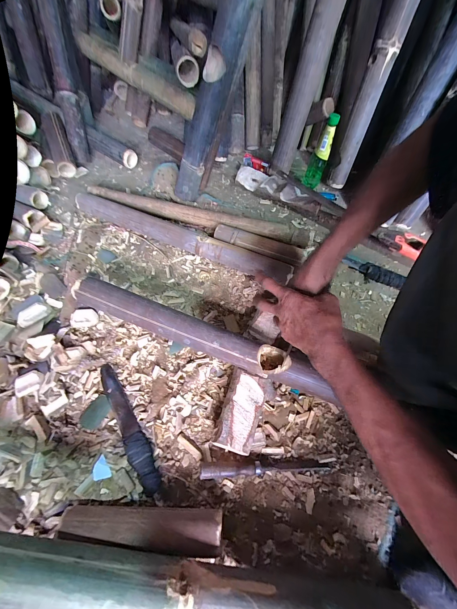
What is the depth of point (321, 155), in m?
0.74
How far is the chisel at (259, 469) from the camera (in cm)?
44.2
